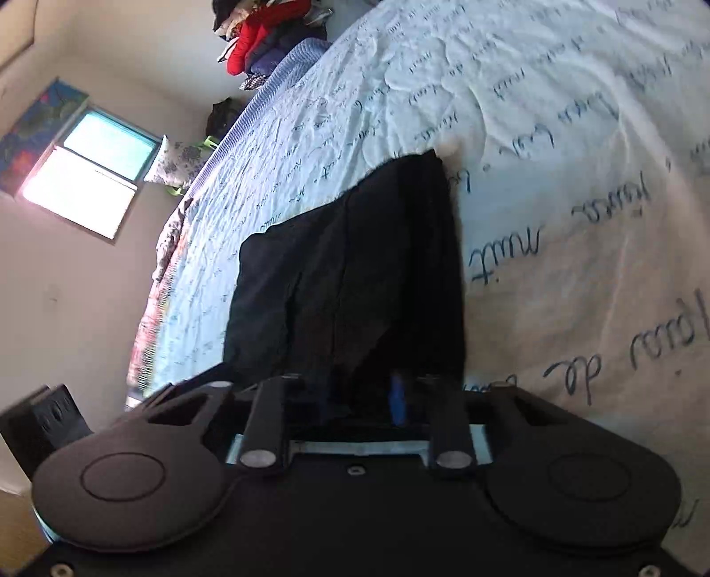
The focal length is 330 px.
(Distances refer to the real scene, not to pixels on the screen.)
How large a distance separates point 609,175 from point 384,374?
13.9cm

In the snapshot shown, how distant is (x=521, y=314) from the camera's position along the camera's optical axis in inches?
4.98

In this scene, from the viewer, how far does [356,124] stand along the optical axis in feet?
1.071

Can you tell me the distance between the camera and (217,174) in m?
0.932

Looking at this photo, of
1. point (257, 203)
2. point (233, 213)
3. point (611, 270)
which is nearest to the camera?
point (611, 270)

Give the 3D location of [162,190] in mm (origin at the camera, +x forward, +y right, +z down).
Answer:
(2312, -1620, -806)

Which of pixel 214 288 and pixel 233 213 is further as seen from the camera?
pixel 233 213

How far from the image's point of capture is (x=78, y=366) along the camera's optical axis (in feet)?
5.174

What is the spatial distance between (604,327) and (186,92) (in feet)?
11.592

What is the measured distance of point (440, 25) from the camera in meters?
0.283

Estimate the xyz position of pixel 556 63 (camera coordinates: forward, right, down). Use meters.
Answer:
(0.148, 0.129, -0.146)

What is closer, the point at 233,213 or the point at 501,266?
the point at 501,266

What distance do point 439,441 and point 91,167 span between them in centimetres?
302.6

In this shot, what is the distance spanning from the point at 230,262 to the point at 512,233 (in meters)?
0.424

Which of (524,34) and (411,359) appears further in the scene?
(524,34)

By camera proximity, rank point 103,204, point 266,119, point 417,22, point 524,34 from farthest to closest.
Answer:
1. point 103,204
2. point 266,119
3. point 417,22
4. point 524,34

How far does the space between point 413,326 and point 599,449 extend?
109 mm

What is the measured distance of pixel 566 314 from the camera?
11.0 cm

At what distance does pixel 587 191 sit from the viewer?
0.384ft

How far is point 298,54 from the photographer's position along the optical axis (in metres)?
0.997

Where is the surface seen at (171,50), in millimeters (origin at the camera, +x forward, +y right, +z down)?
(2028, -1674, -2128)

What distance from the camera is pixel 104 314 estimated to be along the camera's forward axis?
1793 millimetres

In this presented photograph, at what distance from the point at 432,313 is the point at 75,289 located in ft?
8.212
